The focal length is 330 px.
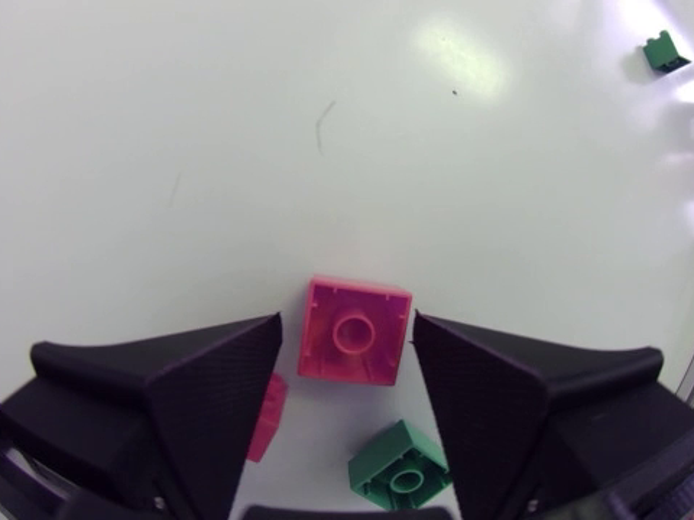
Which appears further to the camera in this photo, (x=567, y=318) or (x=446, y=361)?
(x=567, y=318)

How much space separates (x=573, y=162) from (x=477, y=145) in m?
0.055

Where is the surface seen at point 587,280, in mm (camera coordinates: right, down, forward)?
(117, 13, 129)

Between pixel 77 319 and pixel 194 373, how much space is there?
106 mm

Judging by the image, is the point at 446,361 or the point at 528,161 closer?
the point at 446,361

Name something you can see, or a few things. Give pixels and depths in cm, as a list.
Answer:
- small red brick [356,331]: 10.3 cm

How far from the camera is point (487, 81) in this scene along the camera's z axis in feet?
0.394

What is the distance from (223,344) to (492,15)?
0.596 feet

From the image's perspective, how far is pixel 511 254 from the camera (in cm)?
12.5

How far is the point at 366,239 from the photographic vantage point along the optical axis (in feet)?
0.395

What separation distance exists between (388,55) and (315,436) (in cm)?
16.2

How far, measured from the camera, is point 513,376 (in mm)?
61

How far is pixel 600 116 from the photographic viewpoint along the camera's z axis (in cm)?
12.5

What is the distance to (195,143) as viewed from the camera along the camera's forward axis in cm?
11.4

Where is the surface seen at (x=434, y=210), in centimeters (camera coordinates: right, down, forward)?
(3.3, -1.9, 12.2)

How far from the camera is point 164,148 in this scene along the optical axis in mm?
113

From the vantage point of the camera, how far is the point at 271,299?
12.0 centimetres
